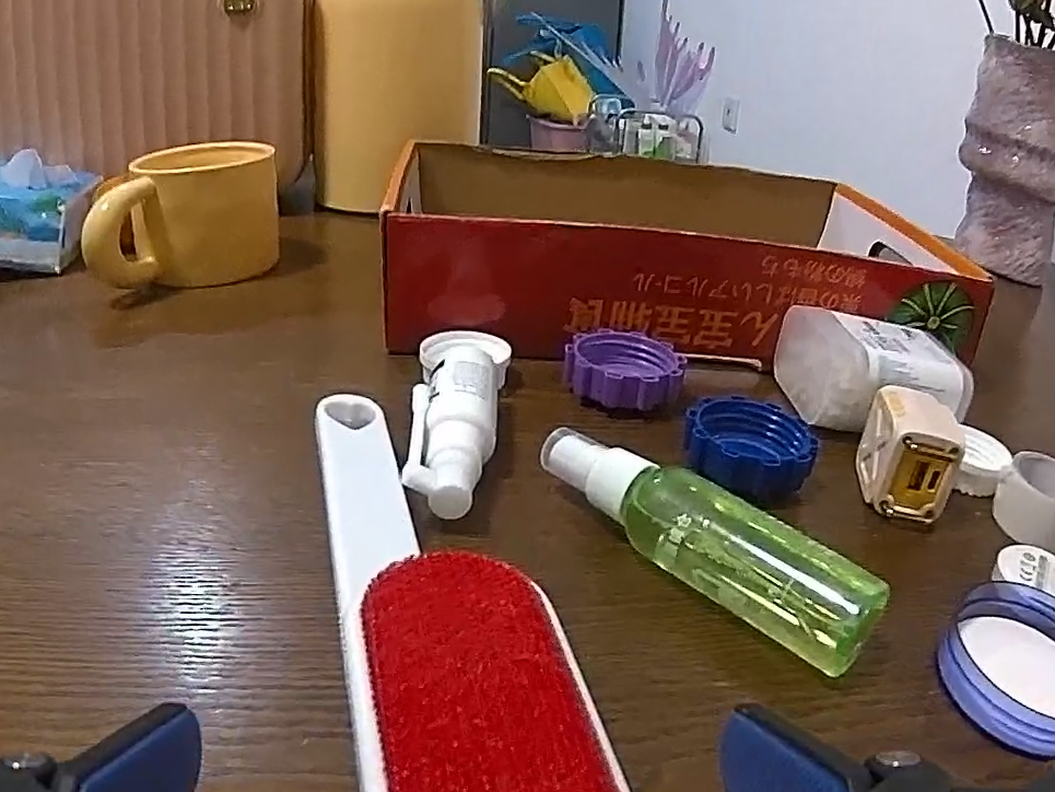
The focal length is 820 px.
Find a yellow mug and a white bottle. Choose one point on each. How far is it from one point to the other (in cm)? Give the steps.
Yellow mug: at (202, 207), depth ≈ 44.8 cm
White bottle: at (464, 364), depth ≈ 32.6 cm
Offset across the image ≈ 19.8 cm
Depth offset = 44.8 − 32.6 = 12.2 cm
Total distance = √(offset across the image² + depth offset²) = √(19.8² + 12.2²) = 23.3 cm
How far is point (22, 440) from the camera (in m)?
0.322
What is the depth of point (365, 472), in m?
0.268
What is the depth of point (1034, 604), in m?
0.239
